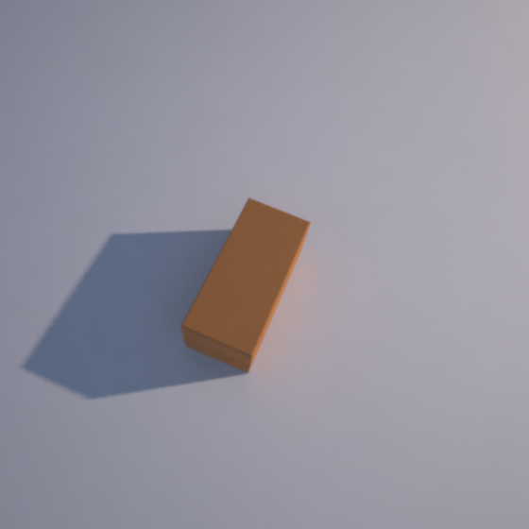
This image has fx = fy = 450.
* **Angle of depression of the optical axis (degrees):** 63
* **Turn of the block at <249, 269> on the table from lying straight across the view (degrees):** 68
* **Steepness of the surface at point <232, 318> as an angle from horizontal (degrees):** 0
